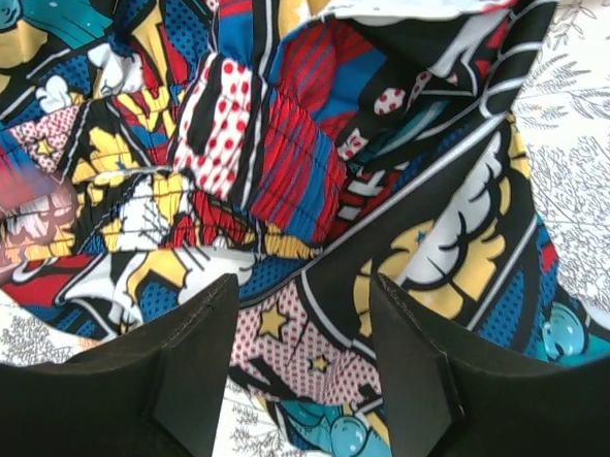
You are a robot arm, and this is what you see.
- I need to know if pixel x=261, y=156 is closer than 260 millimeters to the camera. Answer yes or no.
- yes
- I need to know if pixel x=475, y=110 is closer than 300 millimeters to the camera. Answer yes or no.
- yes
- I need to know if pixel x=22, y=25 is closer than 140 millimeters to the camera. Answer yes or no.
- no
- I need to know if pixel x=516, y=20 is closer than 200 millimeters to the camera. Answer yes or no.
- yes
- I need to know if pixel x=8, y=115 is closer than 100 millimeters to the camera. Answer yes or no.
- no
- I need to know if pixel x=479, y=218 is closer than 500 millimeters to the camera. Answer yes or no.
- yes
